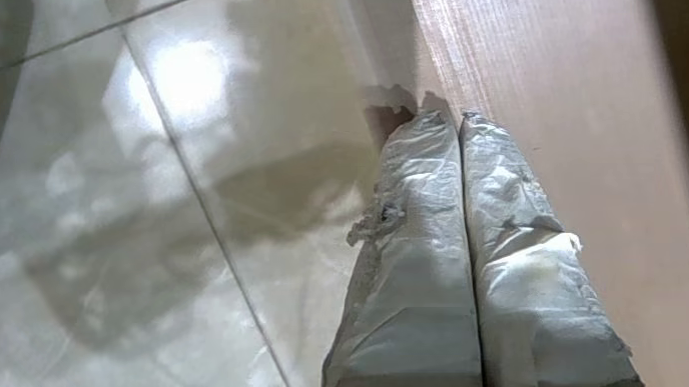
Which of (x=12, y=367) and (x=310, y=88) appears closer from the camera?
(x=310, y=88)

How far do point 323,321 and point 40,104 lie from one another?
0.341 m

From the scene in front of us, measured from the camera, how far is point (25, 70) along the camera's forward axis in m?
0.614

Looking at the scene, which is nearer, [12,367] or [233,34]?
[233,34]

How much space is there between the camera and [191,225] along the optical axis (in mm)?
650

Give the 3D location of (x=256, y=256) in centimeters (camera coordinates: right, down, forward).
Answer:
(-8.5, 6.2, 65.7)

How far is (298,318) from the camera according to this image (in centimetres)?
67.3

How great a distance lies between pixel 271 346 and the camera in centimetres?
68.3

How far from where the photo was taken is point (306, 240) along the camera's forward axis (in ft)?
2.132

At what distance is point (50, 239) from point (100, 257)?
0.164 ft

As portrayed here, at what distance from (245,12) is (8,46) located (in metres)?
0.218

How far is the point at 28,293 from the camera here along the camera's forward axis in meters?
0.676

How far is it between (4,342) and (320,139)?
15.25 inches

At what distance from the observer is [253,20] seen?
59.3 centimetres

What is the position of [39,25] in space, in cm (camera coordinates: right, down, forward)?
(-27.3, -15.2, 60.2)

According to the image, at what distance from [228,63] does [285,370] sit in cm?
32.0

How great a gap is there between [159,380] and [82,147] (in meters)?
0.254

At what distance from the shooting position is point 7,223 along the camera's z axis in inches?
25.83

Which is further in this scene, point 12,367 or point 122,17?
point 12,367

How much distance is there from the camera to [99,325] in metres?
0.684

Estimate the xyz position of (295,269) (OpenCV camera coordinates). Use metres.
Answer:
(-0.047, 0.076, 0.659)
